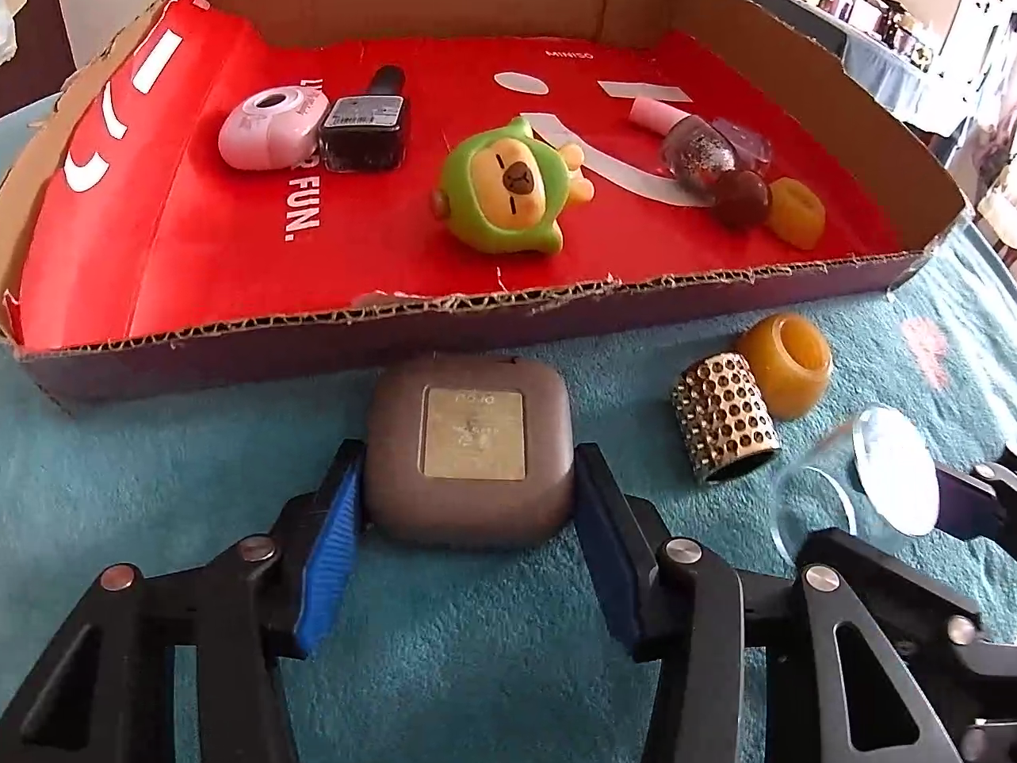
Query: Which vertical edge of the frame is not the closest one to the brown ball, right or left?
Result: left
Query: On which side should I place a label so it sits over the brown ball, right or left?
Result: right
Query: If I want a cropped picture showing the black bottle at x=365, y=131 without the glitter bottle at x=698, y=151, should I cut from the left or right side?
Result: right
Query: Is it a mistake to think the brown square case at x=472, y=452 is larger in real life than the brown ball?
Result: no
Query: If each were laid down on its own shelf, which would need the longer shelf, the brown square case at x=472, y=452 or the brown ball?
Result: the brown square case
